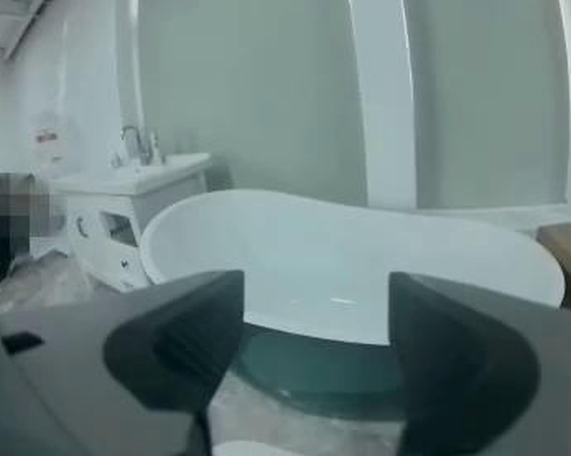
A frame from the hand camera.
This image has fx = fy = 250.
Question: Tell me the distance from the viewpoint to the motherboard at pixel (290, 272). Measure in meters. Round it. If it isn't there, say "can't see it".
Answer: can't see it

